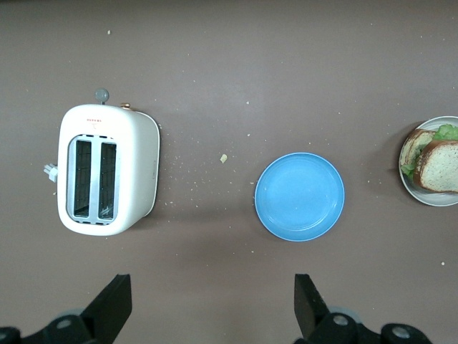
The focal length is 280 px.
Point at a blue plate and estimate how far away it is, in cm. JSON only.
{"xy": [299, 193], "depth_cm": 62.2}
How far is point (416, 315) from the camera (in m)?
0.66
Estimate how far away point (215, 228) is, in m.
0.63
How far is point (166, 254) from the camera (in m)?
0.64
